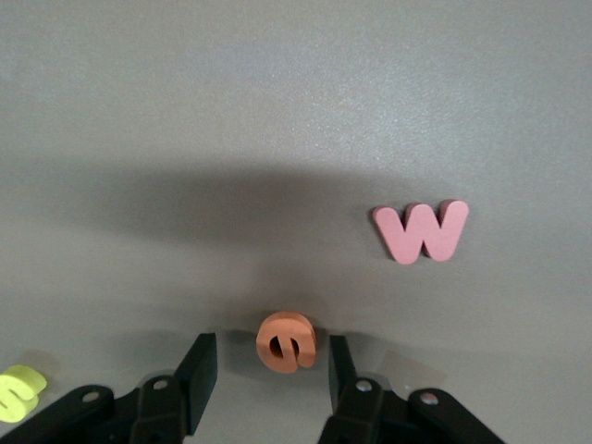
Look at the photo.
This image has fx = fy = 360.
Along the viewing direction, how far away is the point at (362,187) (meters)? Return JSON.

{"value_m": 0.148}

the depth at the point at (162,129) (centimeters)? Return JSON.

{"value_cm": 14.8}

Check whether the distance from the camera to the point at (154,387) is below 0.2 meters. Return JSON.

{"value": true}

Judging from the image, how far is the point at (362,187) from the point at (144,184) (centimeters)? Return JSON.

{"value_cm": 9.2}

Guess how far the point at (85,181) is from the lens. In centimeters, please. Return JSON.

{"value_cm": 15.3}

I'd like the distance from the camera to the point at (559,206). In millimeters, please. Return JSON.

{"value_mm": 146}

